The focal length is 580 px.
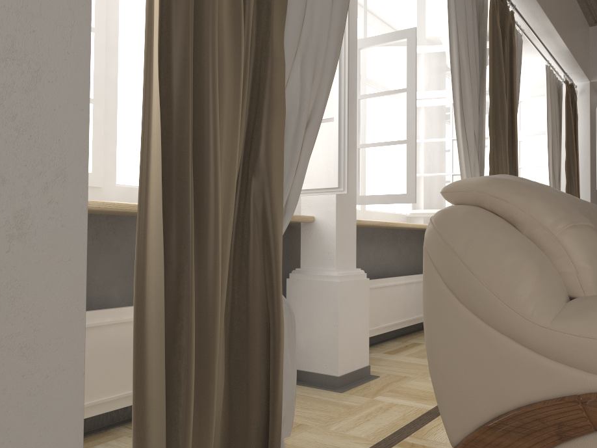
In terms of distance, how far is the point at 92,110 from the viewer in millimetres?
2167

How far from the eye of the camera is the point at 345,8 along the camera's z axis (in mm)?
2082

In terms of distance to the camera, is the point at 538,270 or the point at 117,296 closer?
the point at 538,270

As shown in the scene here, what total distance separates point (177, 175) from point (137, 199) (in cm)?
110

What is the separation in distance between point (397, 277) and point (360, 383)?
1271 millimetres

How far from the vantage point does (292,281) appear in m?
2.80

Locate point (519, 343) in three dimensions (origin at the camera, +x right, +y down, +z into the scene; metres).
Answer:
(0.58, 0.31, 1.52)

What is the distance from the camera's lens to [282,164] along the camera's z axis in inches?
65.2

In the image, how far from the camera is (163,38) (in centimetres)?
133

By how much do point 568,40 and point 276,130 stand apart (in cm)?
414

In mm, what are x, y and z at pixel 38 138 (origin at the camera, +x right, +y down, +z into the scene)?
(-418, -137, 918)

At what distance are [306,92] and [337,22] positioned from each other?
36cm

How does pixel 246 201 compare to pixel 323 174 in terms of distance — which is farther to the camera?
pixel 323 174

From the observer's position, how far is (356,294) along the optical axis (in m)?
2.79

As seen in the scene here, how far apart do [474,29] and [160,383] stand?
288 centimetres

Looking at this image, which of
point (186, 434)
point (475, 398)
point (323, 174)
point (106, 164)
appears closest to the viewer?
point (186, 434)

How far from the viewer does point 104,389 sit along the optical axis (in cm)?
195

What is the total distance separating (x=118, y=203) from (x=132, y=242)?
377 millimetres

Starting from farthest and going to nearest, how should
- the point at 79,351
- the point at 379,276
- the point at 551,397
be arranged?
the point at 379,276 → the point at 551,397 → the point at 79,351

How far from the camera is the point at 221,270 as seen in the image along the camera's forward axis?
4.78ft

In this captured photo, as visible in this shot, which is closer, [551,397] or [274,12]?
[551,397]

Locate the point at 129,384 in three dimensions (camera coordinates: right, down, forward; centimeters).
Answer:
(-60, 57, 204)

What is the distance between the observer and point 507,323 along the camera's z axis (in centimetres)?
152
